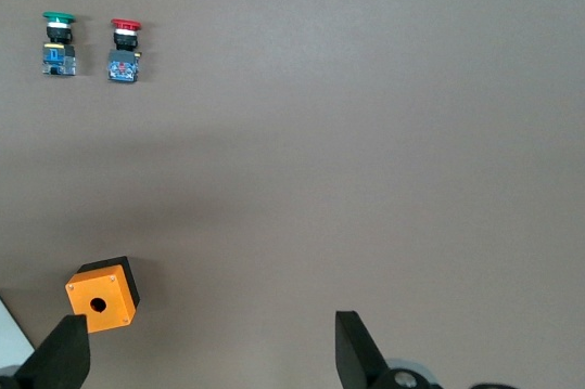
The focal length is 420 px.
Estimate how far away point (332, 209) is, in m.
0.617
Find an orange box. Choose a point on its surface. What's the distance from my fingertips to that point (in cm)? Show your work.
Where the fingertips would meet: at (212, 320), depth ≈ 16.4 cm
Orange box: at (101, 290), depth ≈ 57.2 cm
Ahead = object depth - fingertip depth = 57.2 - 16.4 = 40.8 cm
Right of the fingertips ≈ -17.9 cm
Down from the fingertips ≈ 10.9 cm
Distance = sqrt(ahead^2 + right^2 + down^2) = sqrt(40.8^2 + (-17.9)^2 + 10.9^2) = 45.9 cm
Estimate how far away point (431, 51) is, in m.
0.571
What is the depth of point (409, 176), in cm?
60.8
